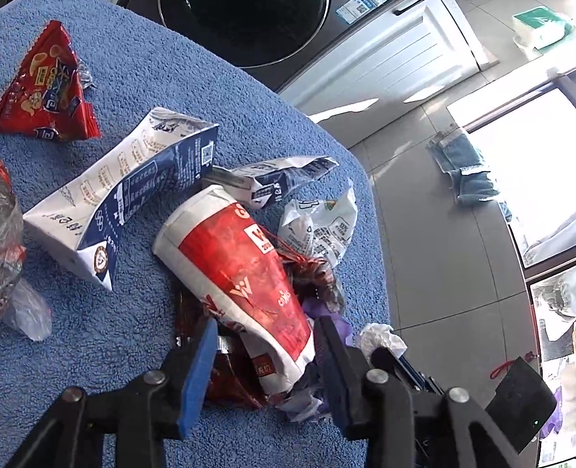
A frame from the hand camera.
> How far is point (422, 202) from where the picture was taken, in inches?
Depth: 33 inches.
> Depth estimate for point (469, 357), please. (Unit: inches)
Depth: 22 inches.
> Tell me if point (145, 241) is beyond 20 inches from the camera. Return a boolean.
False
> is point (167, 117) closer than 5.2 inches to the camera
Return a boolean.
False
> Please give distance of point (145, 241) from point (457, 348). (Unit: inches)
29 inches or so.
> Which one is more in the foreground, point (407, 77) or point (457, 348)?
Point (457, 348) is nearer.
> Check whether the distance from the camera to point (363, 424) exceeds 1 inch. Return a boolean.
True
